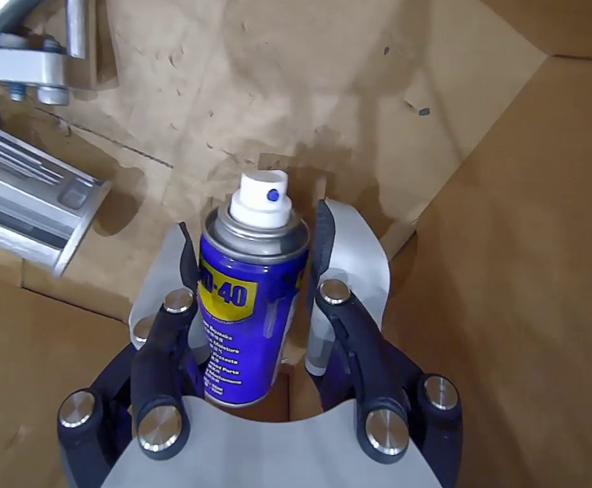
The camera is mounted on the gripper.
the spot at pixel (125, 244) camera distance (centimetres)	17.1
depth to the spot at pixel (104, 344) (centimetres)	18.7
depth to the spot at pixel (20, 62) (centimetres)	10.1
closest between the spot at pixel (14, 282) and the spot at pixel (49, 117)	spot at pixel (49, 117)
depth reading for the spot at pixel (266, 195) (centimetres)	10.6
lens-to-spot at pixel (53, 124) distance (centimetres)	13.6
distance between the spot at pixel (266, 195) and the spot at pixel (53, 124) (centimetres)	11.5
